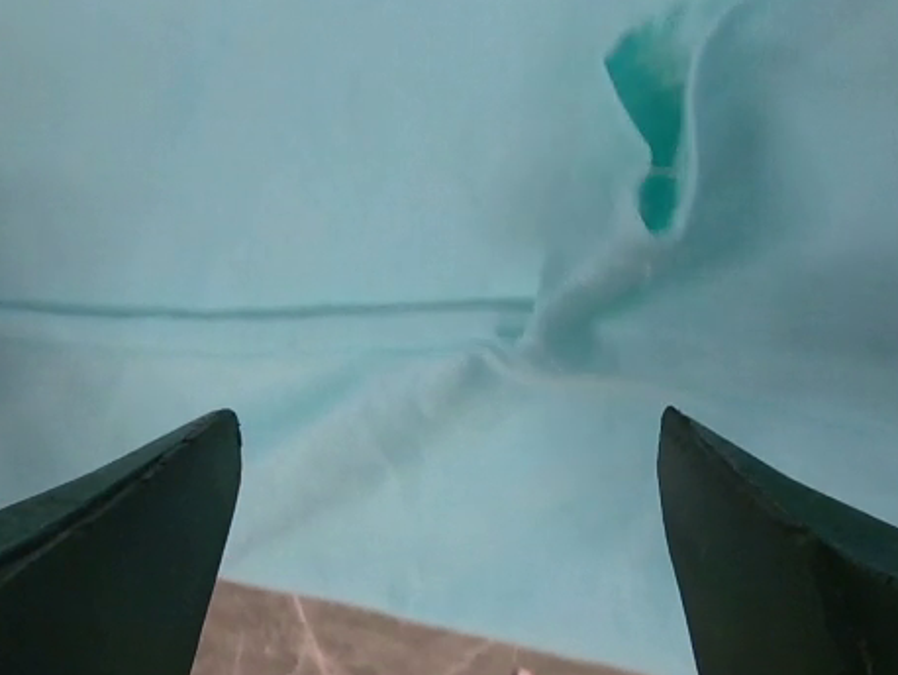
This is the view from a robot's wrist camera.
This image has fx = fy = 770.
Input: Give the lateral move that would center the gripper on the shirt at pixel (320,106).
A. right by 3.8 centimeters
B. left by 3.8 centimeters
Output: B
Input: how far till the fingertips are even with the shirt at pixel (320,106)
A. 21.1 centimeters
B. 86.6 centimeters
C. 42.7 centimeters
D. 10.4 centimeters
Output: D
